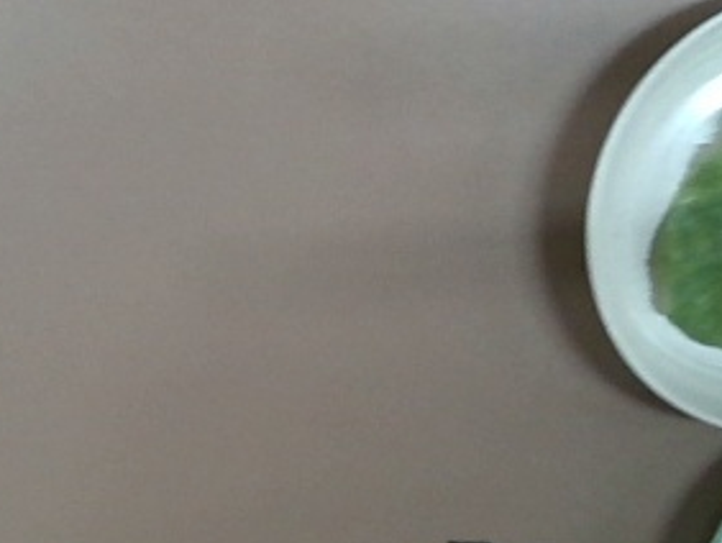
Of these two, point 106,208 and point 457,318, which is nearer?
point 106,208

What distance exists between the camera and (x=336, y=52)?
42.6 centimetres

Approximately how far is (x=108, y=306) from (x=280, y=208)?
3.46 inches

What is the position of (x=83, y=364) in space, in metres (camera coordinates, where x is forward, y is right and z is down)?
(0.438, -0.126, 0.042)

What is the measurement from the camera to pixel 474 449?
1.585 ft

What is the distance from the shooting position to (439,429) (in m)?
0.48

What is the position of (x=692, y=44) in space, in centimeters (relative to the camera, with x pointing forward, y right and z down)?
(43.7, 13.8, -9.6)

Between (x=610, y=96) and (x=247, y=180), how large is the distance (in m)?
0.17

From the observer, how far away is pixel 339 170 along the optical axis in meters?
0.44

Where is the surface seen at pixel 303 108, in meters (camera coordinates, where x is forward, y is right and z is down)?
(0.429, -0.026, -0.071)

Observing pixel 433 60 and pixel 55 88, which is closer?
pixel 55 88

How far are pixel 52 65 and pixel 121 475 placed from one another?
0.19 meters

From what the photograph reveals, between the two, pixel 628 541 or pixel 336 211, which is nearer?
pixel 336 211

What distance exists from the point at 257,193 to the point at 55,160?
0.09 metres

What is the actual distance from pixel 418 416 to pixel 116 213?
0.17 meters

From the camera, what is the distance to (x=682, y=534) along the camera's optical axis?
1.685ft

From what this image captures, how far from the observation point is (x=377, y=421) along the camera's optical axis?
0.47 m

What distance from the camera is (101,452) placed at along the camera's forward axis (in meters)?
0.45

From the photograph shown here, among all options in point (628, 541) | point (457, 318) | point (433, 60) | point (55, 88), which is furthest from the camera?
point (628, 541)

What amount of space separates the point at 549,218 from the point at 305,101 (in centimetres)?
12.3

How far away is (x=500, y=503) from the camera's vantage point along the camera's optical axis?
492 millimetres

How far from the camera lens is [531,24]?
43.9cm

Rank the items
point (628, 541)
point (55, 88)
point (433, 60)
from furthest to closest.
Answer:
point (628, 541)
point (433, 60)
point (55, 88)
